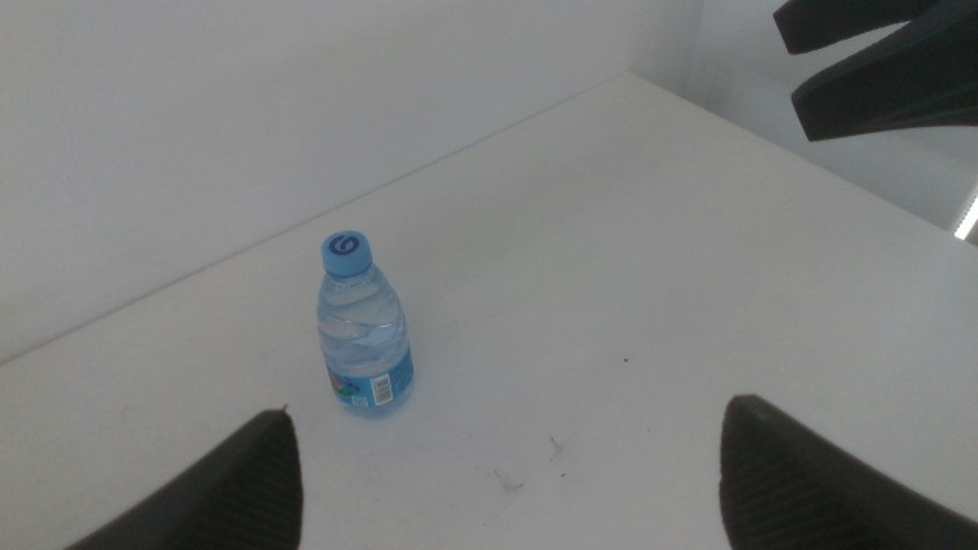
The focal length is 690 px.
gripper opening for the bottle: 6.1 centimetres
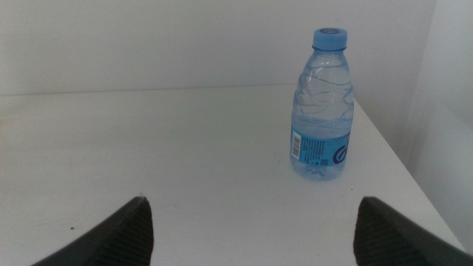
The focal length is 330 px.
gripper opening for the blue cap: 3.0 centimetres
